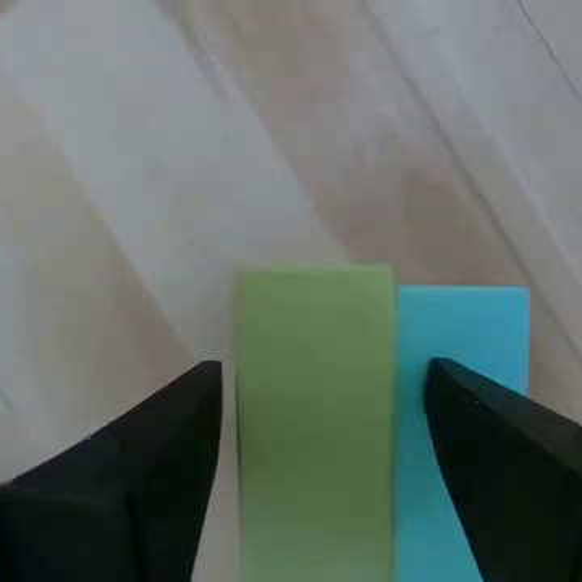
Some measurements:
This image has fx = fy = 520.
(1) Right or left: which way would the light blue block at pixel (466, 330) need to move to be horizontally centred in the frame?
Solution: left
(2) How far should the light blue block at pixel (466, 330) move left/right, up/down and forward/back, in the camera's frame, to reach where the green block at pixel (316, 388) is? Answer in inches.
Solution: left by 1.2in, down by 0.4in and back by 0.3in
